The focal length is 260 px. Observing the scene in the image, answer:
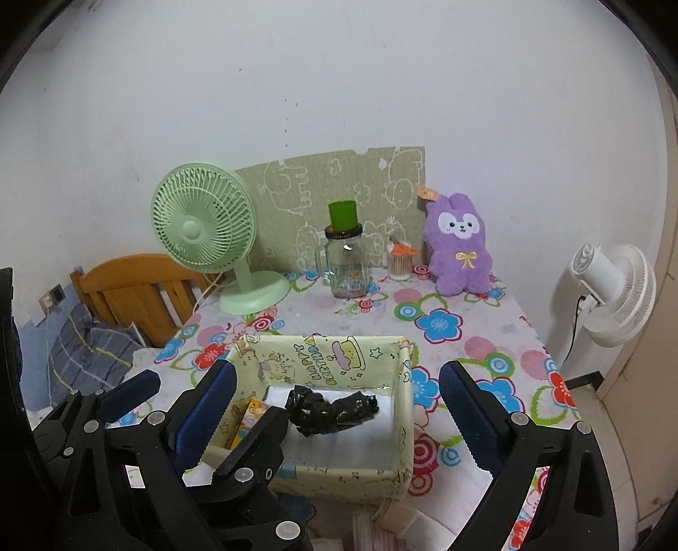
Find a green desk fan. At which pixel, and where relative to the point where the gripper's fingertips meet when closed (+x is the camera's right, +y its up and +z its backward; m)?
(204, 237), offset (-0.227, 0.126, -0.268)

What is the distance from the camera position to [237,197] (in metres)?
0.386

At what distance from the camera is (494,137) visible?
0.438 meters

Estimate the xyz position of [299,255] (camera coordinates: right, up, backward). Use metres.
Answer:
(-0.095, 0.087, -0.653)

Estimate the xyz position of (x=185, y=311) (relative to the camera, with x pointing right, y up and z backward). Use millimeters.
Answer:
(-499, -69, -757)

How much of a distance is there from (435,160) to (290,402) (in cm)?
53.9

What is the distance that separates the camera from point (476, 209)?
534 mm

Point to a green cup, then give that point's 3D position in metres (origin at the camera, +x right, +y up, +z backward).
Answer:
[342,215], at (0.010, 0.134, -0.455)

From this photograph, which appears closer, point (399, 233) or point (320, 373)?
point (320, 373)

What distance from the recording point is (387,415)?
278 millimetres

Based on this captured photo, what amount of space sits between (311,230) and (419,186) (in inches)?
10.82

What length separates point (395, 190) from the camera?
0.544 m

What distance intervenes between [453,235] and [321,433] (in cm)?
41.8

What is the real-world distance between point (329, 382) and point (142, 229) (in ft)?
2.515

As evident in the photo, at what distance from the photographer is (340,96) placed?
445 mm

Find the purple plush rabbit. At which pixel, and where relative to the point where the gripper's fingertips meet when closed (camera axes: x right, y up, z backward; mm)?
(460, 250), offset (237, 113, -331)

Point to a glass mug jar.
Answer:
[345,269]

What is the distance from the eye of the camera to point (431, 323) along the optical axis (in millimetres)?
424

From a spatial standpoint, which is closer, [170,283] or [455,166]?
[455,166]

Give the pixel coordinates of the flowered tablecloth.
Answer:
[441,324]

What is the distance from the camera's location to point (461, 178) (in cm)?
50.4

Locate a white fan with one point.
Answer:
(610, 288)
